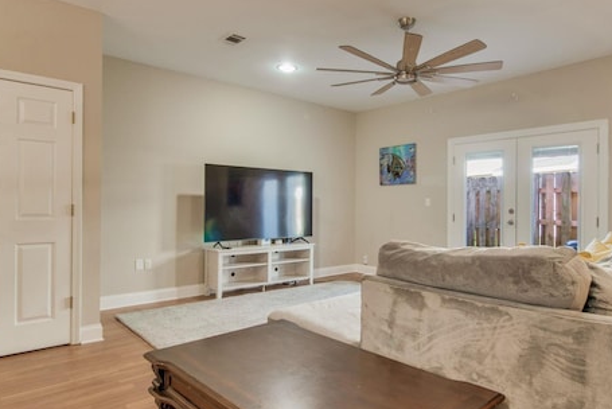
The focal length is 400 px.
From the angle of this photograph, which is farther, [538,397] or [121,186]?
[121,186]

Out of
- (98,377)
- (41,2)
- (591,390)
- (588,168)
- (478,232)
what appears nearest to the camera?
(591,390)

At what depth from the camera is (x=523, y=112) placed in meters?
4.53

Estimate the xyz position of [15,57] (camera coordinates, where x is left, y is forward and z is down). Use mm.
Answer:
(2076, 3189, -1058)

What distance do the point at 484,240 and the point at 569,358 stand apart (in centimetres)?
410

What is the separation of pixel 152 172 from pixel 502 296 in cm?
424

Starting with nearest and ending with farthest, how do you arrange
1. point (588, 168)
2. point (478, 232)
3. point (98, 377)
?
point (98, 377)
point (588, 168)
point (478, 232)

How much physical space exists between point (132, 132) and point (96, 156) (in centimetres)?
123

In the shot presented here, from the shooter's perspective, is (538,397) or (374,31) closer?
(538,397)

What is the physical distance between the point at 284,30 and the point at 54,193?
2.29m

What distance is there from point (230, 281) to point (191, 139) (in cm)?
180

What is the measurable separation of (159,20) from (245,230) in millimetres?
2443

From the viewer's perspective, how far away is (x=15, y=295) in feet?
10.3

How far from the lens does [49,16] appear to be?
10.8 feet

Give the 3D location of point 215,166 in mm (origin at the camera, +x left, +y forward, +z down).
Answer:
(1037, 4908, -444)

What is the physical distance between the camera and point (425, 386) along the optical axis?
128 cm

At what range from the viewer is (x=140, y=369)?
2.81 m

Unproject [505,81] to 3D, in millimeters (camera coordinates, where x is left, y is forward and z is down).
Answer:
(-2427, 4717, -1492)

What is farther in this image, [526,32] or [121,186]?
[121,186]

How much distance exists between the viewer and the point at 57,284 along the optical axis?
3.30 m

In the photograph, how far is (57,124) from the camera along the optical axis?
3.33 m

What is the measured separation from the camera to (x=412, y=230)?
5.79 m

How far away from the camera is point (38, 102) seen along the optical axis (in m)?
3.26
